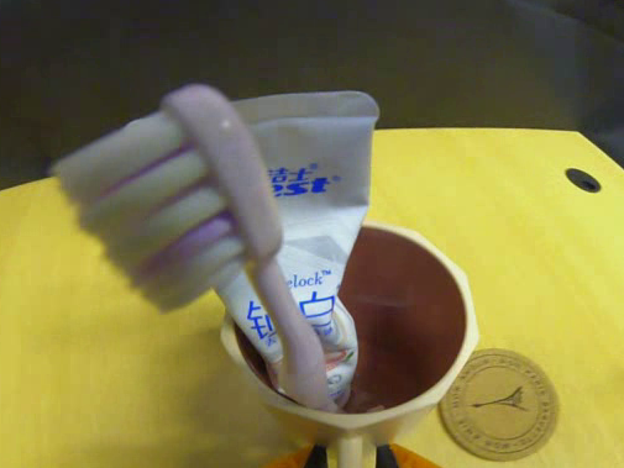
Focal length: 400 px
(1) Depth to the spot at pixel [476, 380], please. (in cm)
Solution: 22.5 cm
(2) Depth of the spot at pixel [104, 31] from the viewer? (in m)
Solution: 0.248 m
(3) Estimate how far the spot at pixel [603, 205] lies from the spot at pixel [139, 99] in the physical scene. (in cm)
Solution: 51.2 cm
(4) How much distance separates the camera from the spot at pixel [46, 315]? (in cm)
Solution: 25.3 cm
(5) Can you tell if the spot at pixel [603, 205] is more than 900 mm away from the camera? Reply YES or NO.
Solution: NO
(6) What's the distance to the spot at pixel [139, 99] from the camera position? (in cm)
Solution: 32.5 cm
